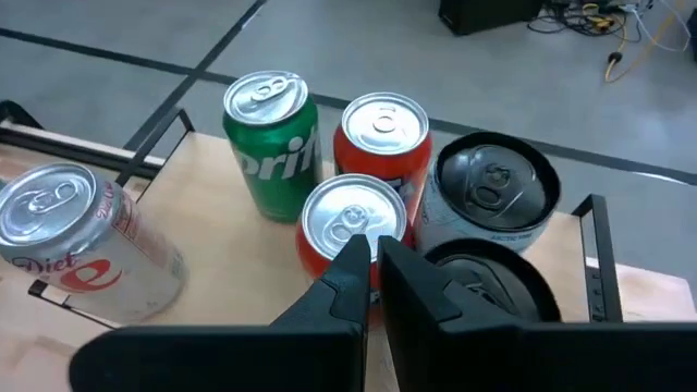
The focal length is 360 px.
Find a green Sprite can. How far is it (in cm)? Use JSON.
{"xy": [273, 135], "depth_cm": 22.8}
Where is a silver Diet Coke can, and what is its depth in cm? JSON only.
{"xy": [69, 242], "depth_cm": 18.3}
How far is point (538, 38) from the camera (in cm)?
213.4
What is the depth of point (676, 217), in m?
1.439
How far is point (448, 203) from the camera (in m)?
0.149
